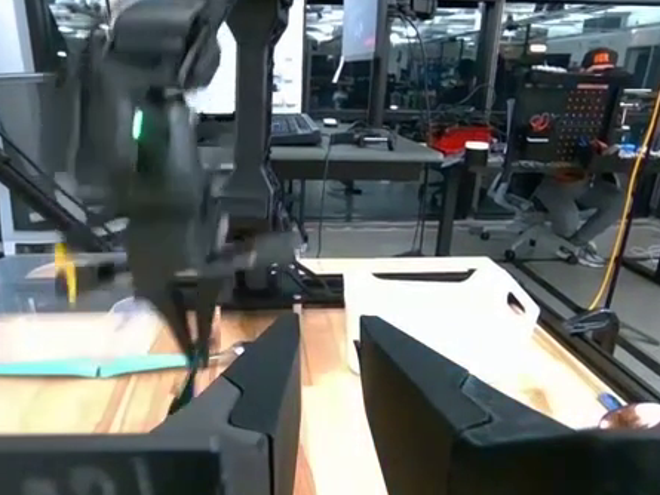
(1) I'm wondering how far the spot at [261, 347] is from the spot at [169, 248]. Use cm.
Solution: 24.7 cm.
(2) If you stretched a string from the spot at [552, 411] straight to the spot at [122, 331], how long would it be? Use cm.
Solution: 43.8 cm.
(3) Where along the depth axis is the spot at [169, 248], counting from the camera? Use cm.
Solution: 31.1 cm.
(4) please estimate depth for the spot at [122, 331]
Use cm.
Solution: 49.6 cm.
